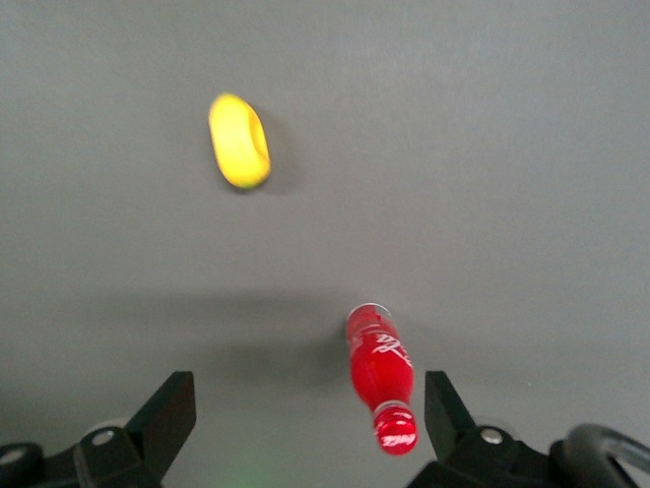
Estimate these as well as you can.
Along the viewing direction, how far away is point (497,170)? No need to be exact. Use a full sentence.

From the lens, point (497,170) is about 39 centimeters away.

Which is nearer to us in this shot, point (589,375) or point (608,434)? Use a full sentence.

Measured from the camera, the closer of point (589,375) and point (608,434) is point (608,434).

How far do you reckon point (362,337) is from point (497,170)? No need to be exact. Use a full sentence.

Point (497,170) lies at a distance from point (362,337) of about 22 centimeters.

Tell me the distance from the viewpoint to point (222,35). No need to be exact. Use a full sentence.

From the look of it, point (222,35) is 36 centimeters from the camera.

